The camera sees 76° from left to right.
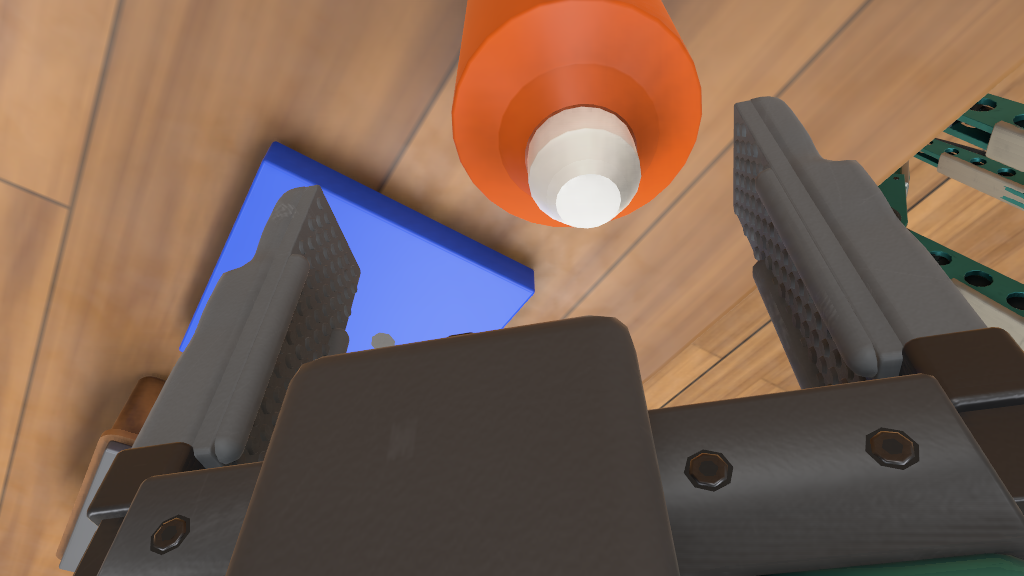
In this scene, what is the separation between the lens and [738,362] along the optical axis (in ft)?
5.494

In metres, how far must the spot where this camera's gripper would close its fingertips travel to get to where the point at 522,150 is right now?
0.020

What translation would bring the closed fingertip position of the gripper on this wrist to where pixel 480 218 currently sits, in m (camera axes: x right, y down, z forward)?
(-0.021, -0.014, 0.185)

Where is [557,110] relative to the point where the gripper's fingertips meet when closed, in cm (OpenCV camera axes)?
(0.7, -2.2, 0.6)

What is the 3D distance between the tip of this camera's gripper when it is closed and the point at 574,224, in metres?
0.013

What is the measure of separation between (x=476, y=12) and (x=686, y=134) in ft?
0.237

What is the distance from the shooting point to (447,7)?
0.272 m

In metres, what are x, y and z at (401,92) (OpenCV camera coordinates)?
(-0.050, -0.089, 0.296)

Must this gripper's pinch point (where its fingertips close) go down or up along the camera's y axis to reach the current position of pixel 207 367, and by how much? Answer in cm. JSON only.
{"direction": "down", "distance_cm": 3.6}

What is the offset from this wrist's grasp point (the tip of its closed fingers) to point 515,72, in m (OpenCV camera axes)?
(-0.003, -0.033, 0.010)

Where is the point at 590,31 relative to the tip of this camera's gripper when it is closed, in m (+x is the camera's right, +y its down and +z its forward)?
(0.015, -0.041, 0.005)

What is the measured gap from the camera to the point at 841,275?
0.097 metres

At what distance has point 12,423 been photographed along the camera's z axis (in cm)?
45.5

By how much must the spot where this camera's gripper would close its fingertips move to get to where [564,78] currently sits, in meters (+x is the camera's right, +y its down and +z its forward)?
(0.009, -0.030, 0.006)

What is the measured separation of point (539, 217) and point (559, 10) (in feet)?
0.200

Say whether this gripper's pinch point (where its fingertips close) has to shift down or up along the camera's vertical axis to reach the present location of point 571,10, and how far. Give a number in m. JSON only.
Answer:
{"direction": "up", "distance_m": 0.046}

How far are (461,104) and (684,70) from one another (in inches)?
2.34

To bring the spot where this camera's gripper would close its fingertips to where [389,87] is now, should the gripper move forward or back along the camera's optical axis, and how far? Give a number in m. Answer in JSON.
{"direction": "forward", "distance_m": 0.138}

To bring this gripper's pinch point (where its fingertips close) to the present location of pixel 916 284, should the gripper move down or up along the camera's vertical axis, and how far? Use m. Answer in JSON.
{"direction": "down", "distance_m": 0.022}

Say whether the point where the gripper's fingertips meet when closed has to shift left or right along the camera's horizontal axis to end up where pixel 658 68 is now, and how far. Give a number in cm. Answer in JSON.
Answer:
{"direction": "right", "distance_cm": 3.3}
